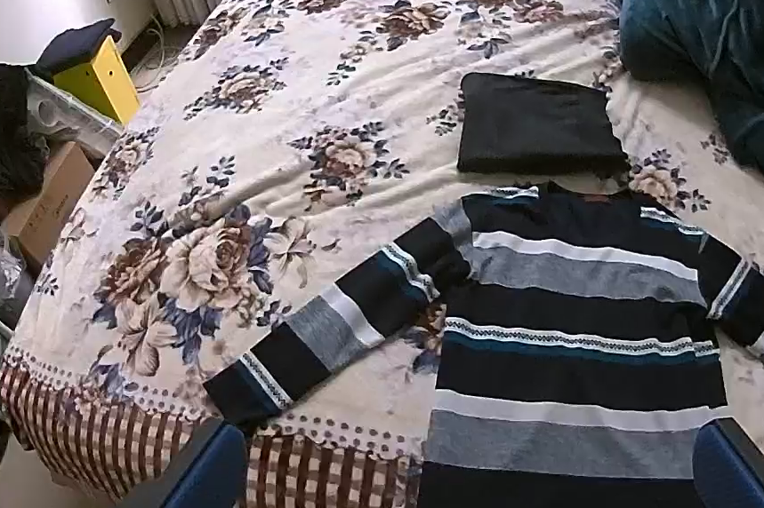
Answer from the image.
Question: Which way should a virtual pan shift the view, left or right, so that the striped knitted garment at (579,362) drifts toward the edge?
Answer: Left.

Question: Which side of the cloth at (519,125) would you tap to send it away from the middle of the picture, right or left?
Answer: Left.

